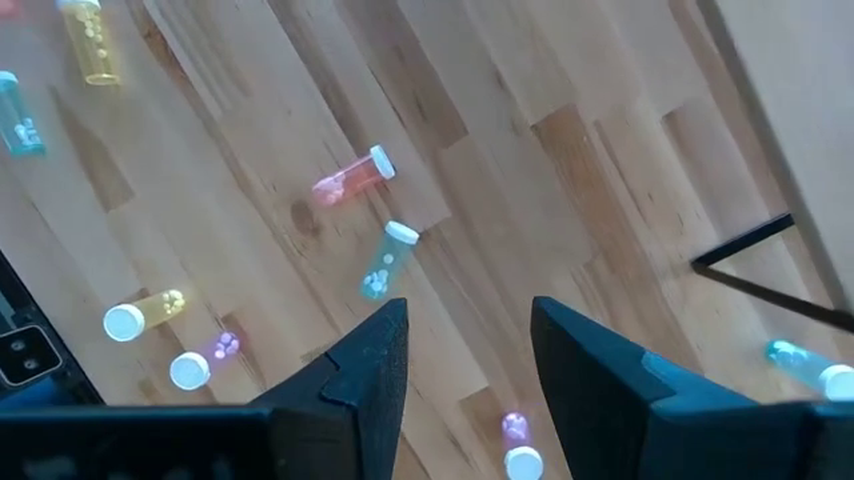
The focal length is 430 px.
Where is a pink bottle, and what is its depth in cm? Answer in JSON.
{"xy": [371, 168], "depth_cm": 35.0}
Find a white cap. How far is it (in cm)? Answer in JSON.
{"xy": [188, 368], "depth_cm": 33.8}
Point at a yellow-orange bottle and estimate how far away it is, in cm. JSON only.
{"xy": [94, 27], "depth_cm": 34.1}
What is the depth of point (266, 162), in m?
0.355
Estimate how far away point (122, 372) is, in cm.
38.3
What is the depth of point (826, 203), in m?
0.199
